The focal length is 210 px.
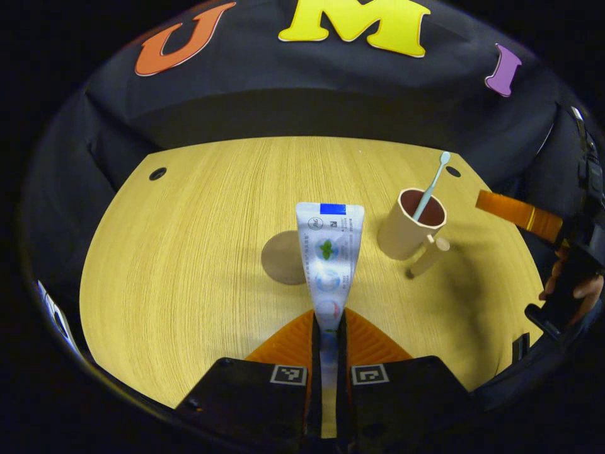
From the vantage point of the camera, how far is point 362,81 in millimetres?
358

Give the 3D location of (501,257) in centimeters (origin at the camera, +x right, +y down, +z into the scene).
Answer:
(42.1, 7.6, 26.9)

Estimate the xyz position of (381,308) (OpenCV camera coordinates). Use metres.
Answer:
(0.100, 0.123, 0.230)

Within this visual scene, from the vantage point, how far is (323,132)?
0.505 meters

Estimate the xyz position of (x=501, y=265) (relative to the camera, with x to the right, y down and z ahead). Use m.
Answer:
(0.410, 0.093, 0.257)

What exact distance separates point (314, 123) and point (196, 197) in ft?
1.200

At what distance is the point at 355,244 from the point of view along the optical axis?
0.342ft

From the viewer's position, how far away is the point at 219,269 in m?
0.269

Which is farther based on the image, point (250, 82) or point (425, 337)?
point (250, 82)

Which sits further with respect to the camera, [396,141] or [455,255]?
[396,141]

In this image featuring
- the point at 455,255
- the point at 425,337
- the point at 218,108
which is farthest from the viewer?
the point at 218,108

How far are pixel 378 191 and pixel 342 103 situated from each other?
29.1 cm

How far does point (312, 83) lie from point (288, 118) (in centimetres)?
12.8

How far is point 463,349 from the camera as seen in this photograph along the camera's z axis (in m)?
0.171

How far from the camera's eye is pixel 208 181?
0.395 m

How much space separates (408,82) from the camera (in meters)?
0.334

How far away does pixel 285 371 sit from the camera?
0.064m

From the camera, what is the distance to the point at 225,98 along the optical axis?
1.320 ft

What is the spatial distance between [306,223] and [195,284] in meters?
0.236

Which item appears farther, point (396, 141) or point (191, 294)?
point (396, 141)

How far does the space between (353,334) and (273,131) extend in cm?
55.7

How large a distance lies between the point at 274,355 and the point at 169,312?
0.782ft

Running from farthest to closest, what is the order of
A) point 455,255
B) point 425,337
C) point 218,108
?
1. point 218,108
2. point 455,255
3. point 425,337
